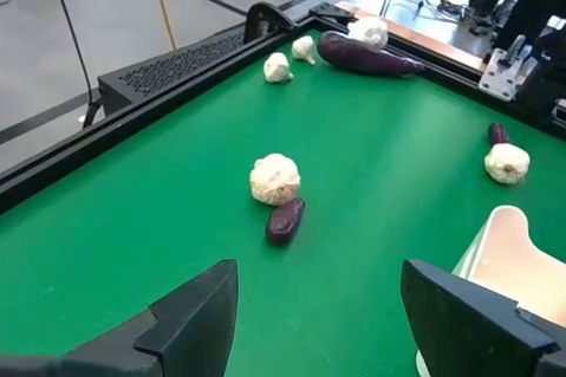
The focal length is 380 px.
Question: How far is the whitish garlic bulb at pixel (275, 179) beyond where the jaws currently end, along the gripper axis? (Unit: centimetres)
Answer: 22.8

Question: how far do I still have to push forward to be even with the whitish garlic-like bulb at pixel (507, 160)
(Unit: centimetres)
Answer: 32.7

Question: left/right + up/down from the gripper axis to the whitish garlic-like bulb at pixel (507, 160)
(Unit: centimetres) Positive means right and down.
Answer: (23.7, 3.1)

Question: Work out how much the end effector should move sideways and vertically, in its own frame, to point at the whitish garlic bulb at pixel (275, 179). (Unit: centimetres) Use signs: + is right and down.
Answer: (-1.9, 2.8)

